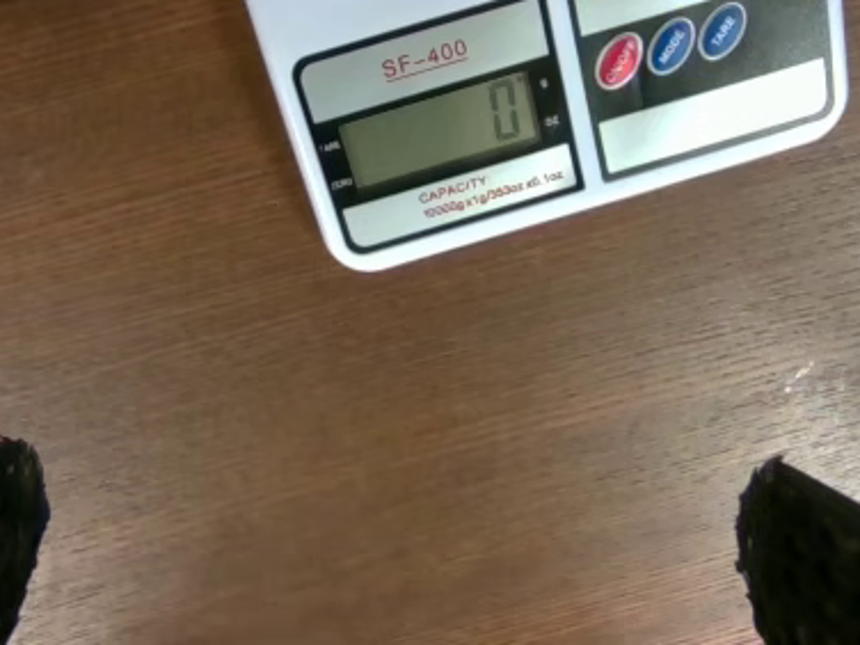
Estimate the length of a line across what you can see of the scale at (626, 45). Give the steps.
Physical size ≈ 15.7 cm
Edges: (261, 45), (842, 45)
Size in pixels = 842 − 261 = 581 px
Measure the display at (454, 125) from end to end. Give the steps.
Physical size ≈ 5.2 cm
Edges: (345, 154), (531, 106)
Size in pixels = √((531 − 345)² + (154 − 106)²) = 192 px
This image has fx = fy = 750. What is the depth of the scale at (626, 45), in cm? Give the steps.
Depth = focal length × physical size / size in pixels = 750 × 15.7 / 581 = 20.3 cm
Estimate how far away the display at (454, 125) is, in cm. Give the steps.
Depth = focal length × physical size / size in pixels = 750 × 5.2 / 192 = 20.3 cm
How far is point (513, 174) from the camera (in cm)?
20.5
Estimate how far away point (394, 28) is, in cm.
19.1
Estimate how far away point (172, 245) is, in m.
0.221
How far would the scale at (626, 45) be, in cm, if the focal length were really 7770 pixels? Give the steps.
Depth = focal length × physical size / size in pixels = 7770 × 15.7 / 581 = 210.0 cm
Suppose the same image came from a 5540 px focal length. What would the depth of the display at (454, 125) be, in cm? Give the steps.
Depth = focal length × physical size / size in pixels = 5540 × 5.2 / 192 = 150.0 cm
